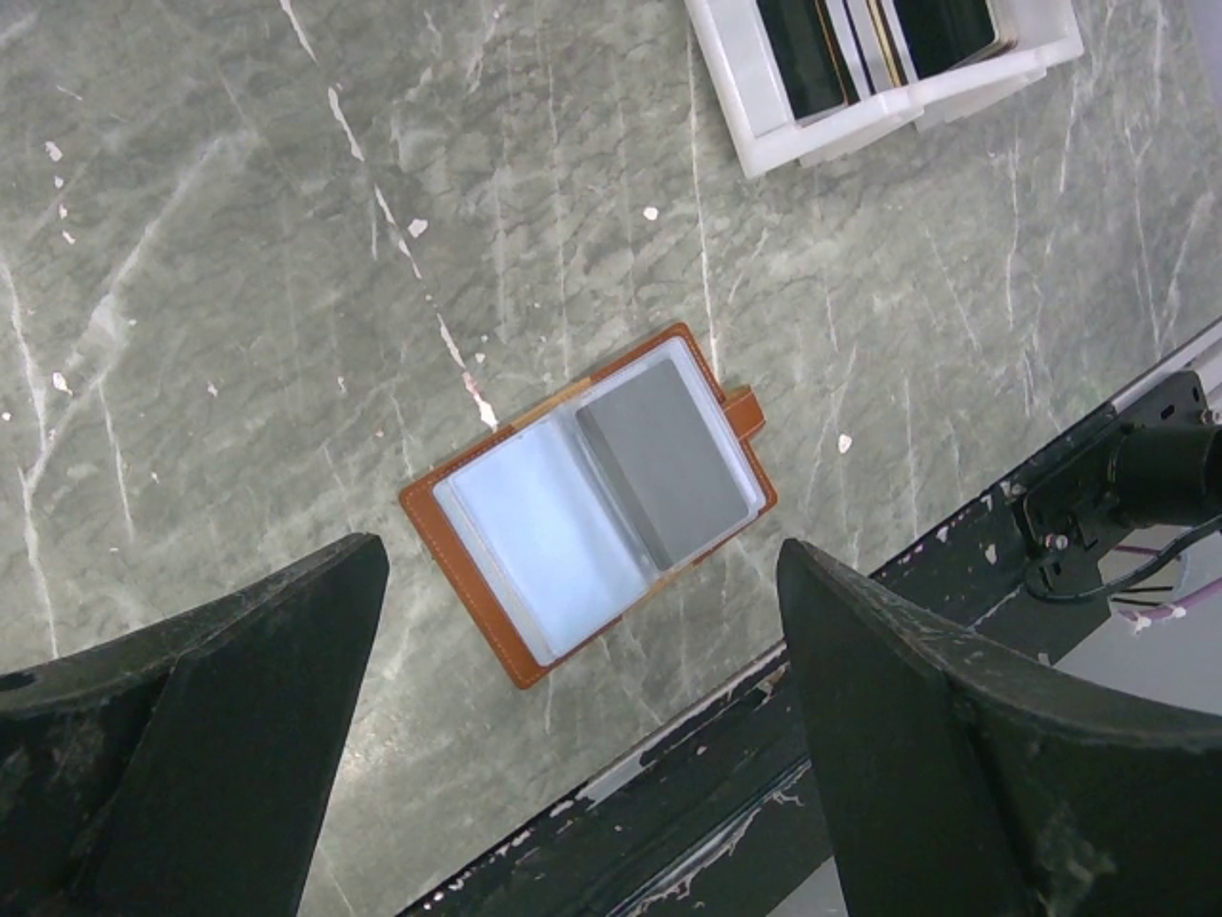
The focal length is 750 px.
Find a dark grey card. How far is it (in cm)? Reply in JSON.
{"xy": [652, 440], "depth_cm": 34.4}
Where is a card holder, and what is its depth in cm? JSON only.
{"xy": [499, 539], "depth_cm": 31.9}
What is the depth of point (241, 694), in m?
0.099
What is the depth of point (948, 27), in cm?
40.0
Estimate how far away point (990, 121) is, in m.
0.453
